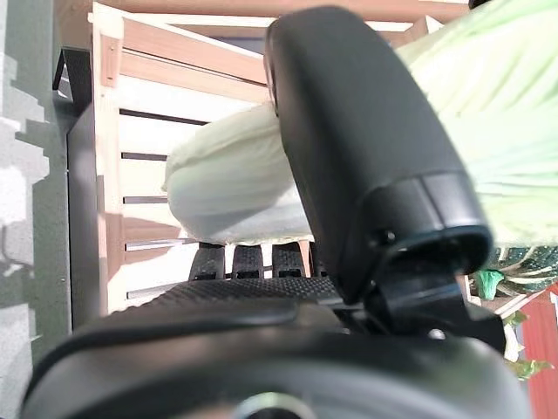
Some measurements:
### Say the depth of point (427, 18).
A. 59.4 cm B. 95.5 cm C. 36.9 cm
C

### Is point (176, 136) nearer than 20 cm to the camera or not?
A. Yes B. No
B

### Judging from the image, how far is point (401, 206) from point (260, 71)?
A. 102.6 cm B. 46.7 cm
B

